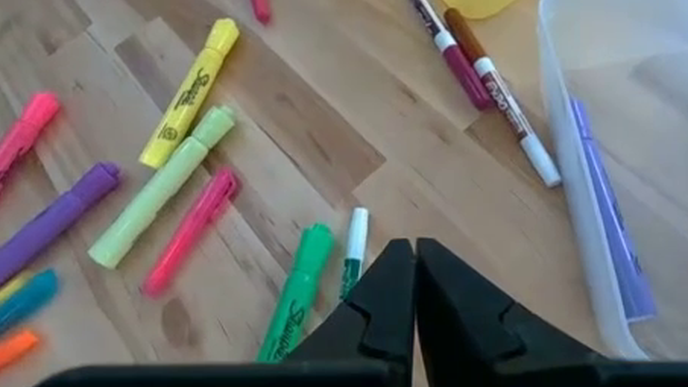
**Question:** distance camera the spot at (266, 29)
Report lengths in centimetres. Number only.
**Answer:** 35.6

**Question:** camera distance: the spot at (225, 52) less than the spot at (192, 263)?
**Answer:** No.

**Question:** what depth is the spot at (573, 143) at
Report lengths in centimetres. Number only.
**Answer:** 21.6

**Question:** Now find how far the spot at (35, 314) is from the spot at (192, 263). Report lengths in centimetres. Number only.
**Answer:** 10.4

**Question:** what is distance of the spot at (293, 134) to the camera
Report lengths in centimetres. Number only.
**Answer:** 31.6

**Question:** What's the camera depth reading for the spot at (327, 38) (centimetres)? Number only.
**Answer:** 34.0

